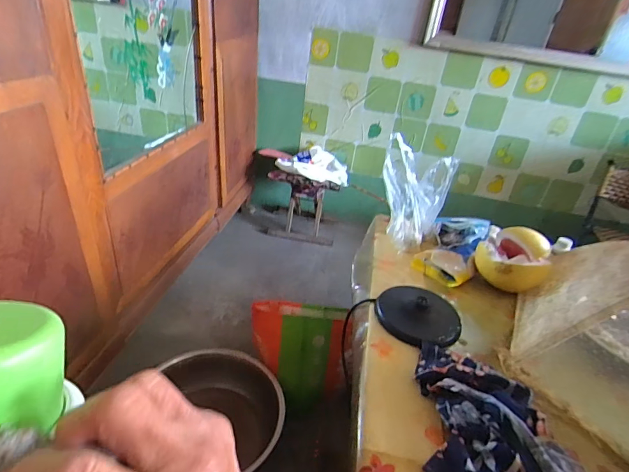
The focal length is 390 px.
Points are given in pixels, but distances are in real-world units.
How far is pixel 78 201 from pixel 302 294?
93.1cm

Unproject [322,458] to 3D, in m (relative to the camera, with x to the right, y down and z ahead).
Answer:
(0.019, 0.535, 0.940)

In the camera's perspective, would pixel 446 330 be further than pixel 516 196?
No

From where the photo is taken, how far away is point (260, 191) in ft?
6.757

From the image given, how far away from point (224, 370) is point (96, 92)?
69.17 inches

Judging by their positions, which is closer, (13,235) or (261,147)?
(13,235)

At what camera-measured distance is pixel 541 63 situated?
149.0 centimetres

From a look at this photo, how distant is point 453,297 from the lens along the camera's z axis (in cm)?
82.7

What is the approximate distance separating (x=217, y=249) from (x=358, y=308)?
107.5 cm

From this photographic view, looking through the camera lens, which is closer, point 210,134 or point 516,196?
point 210,134

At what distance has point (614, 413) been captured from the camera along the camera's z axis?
576mm

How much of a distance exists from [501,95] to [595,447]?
4.711ft

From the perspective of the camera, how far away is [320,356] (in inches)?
40.74

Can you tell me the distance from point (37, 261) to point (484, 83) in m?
1.622

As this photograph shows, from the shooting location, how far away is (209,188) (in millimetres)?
1445

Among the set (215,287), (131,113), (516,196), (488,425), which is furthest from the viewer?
(131,113)

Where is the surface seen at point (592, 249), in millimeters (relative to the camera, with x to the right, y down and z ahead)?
(536, 25, 751)

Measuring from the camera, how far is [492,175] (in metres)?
1.752

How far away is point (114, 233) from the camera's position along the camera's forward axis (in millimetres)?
945

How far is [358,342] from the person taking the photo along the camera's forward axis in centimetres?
68.3

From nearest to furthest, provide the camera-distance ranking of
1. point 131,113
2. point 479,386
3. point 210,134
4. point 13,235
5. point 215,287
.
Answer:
point 479,386 → point 13,235 → point 210,134 → point 215,287 → point 131,113

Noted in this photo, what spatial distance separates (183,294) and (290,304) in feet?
1.759

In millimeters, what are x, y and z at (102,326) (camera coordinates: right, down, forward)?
(-504, 216, 927)
